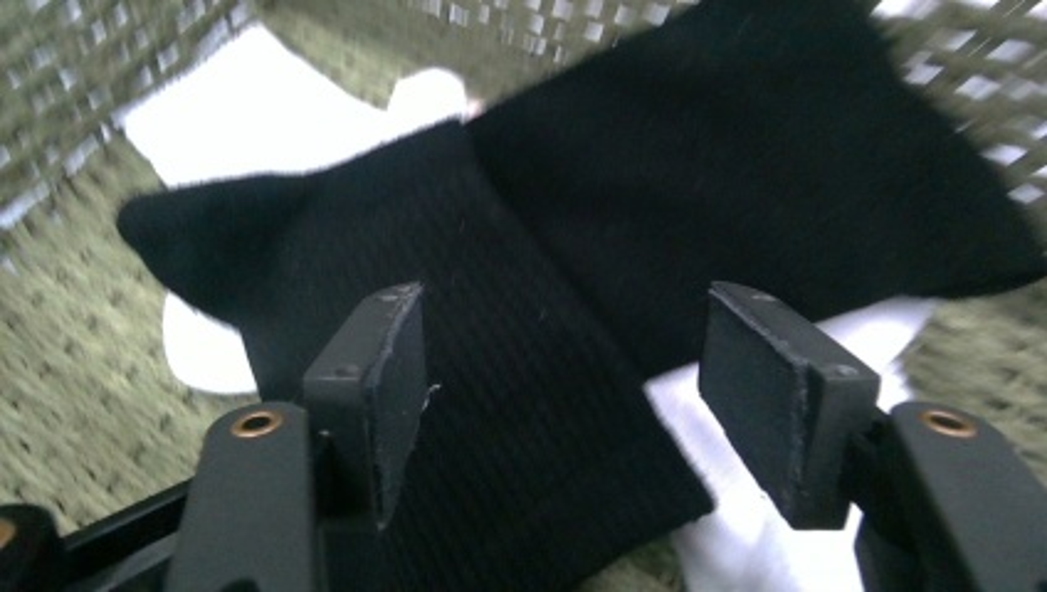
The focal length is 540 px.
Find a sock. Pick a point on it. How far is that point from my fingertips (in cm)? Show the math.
Where the fingertips would meet: at (564, 327), depth ≈ 11.2 cm
Sock: at (732, 154), depth ≈ 12.1 cm
Ahead = object depth - fingertip depth = 12.1 - 11.2 = 0.9 cm
Right of the fingertips ≈ 3.9 cm
Down from the fingertips ≈ -3.9 cm
Total distance = √(ahead² + right² + down²) = √(0.9² + 3.9² + (-3.9)²) = 5.6 cm
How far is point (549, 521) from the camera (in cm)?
11.4
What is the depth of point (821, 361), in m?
0.07
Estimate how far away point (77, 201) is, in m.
0.20
